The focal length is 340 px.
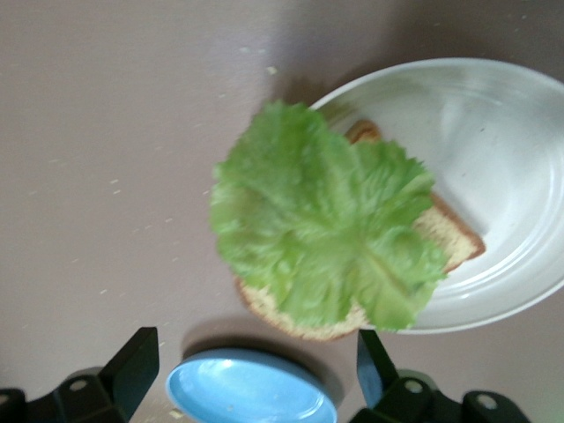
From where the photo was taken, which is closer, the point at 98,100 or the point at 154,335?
the point at 154,335

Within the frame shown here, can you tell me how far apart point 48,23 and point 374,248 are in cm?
22.3

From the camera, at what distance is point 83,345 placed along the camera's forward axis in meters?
0.439

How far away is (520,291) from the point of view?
0.229 m

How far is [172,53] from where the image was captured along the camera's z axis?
0.195 metres

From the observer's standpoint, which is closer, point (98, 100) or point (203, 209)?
point (98, 100)

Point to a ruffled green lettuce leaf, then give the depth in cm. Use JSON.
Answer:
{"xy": [321, 228], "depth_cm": 13.1}

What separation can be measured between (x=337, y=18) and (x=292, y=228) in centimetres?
11.4

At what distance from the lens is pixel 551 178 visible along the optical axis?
189 millimetres

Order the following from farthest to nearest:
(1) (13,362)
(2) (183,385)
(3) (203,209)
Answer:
1. (1) (13,362)
2. (2) (183,385)
3. (3) (203,209)

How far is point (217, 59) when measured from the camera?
0.193m

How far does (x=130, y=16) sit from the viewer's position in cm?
18.7

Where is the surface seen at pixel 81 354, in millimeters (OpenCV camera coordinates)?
(-273, 191, 454)

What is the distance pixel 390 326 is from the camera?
13.8 centimetres

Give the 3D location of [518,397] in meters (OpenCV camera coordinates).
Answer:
(0.231, 0.182, 0.333)

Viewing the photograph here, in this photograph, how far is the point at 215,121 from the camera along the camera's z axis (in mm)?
216

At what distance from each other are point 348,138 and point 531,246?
0.460 ft

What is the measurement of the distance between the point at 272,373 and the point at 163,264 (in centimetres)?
16.9
